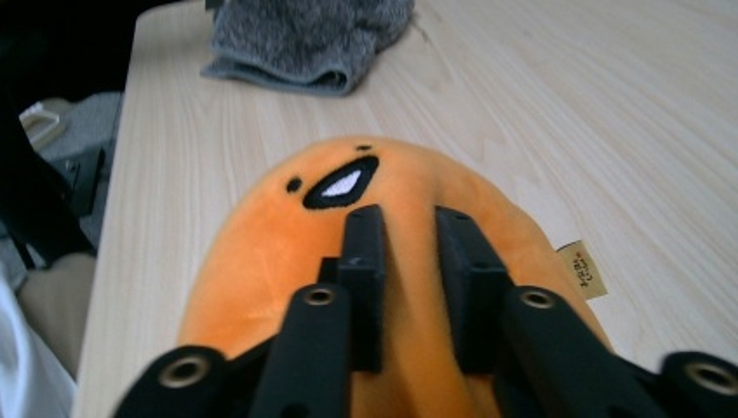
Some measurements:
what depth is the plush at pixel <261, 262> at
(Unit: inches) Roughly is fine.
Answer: 4 inches
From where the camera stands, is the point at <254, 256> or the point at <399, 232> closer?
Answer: the point at <399, 232>
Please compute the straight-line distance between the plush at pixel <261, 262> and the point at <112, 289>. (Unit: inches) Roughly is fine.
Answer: 6 inches
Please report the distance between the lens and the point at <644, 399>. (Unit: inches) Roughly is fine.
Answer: 2 inches
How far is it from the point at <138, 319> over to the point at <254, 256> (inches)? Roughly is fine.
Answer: 5 inches
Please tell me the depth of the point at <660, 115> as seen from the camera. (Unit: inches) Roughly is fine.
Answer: 10 inches
